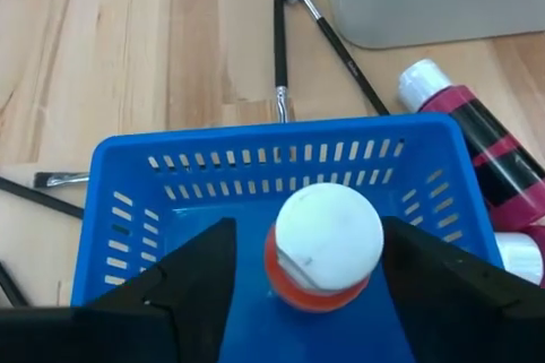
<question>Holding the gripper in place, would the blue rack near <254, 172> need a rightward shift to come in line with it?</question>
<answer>Yes.</answer>
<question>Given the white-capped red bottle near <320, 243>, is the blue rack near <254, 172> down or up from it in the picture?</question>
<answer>Up.</answer>
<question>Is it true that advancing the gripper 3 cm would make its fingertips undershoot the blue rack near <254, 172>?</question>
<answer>Yes.</answer>
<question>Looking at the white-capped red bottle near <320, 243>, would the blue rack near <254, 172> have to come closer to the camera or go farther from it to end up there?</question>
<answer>Closer.</answer>
